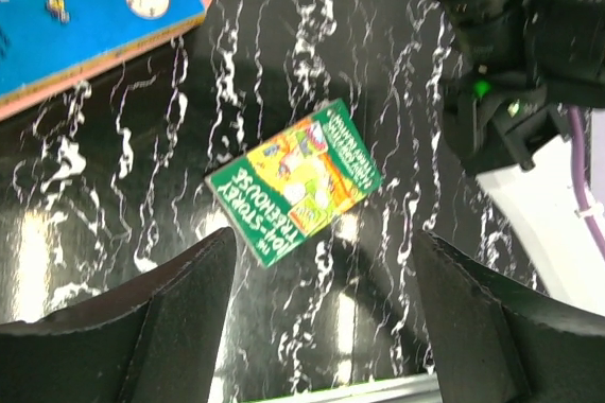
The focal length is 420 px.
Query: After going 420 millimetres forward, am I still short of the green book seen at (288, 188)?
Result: no
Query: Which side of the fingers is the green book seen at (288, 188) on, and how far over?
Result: 56 millimetres to the left
